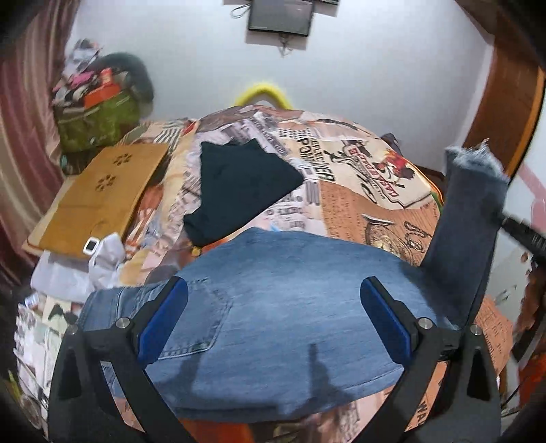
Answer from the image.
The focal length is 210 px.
Checking: how far is the red banner emblem near (375, 160) from my camera right now?
A. 25.7 inches B. 84.8 inches C. 46.7 inches
A.
Pixel (340, 357) — depth?
A. 28.4 inches B. 6.4 inches C. 59.8 inches D. 13.5 inches
B.
What's the as-the-crow-flies distance from pixel (252, 102) to the red banner emblem near (375, 160)?
A. 89.4 inches B. 128.5 inches C. 62.2 inches D. 43.3 inches
D.
Tell me how far into the scene pixel (105, 235) sits, measured from the camera.
A. 40.7 inches B. 24.7 inches C. 15.0 inches
C.
